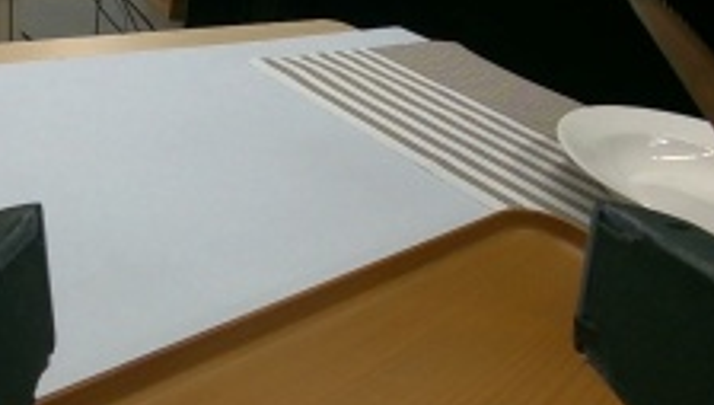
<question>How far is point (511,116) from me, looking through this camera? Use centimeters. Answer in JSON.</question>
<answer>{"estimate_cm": 61.7}</answer>
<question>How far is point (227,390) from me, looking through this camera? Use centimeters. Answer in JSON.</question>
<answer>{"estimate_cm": 26.0}</answer>
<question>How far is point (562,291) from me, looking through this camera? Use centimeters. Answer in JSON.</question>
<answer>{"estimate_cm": 37.9}</answer>
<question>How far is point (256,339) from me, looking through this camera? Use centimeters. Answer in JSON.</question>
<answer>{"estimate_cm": 28.7}</answer>
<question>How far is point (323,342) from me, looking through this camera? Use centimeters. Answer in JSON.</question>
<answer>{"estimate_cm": 29.7}</answer>
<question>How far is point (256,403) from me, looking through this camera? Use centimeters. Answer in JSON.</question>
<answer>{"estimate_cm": 25.8}</answer>
